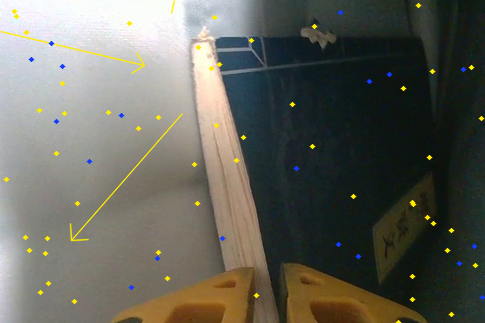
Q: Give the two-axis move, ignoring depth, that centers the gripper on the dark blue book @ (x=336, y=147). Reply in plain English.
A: 0.027m right and 0.016m up in the end effector's frame.
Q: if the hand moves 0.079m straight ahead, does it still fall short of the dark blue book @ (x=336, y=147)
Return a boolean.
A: False
